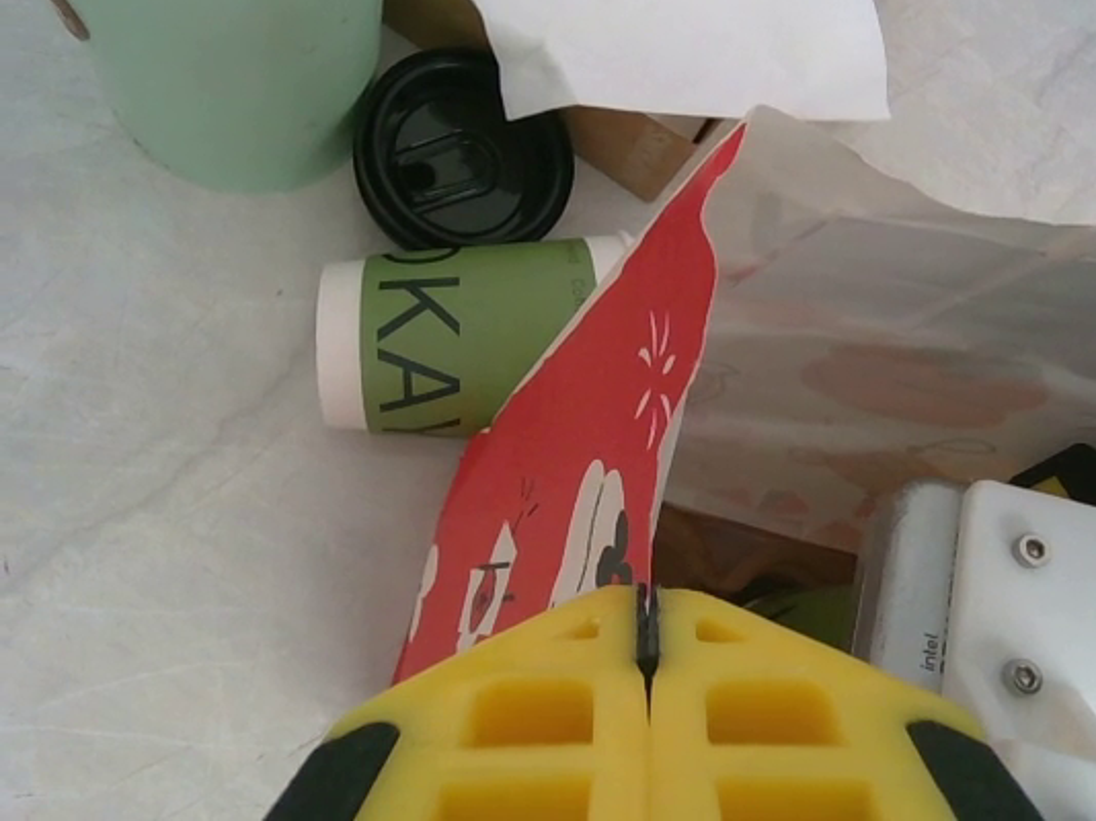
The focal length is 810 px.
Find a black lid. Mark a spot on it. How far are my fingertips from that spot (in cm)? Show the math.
Where the fingertips would meet: pixel (652, 636), depth ≈ 9.3 cm
Black lid: pixel (448, 175), depth ≈ 33.9 cm
Forward = object depth - fingertip depth = 33.9 - 9.3 = 24.6 cm
Right of the fingertips ≈ -8.4 cm
Down from the fingertips ≈ -10.1 cm
Distance = √(forward² + right² + down²) = √(24.6² + (-8.4)² + (-10.1)²) = 27.9 cm
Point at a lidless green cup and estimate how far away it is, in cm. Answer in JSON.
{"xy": [230, 21], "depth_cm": 23.0}
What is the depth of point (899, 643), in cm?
12.7
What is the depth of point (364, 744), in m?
0.061
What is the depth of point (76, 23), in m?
0.246
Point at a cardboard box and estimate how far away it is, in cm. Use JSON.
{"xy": [637, 148], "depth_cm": 35.7}
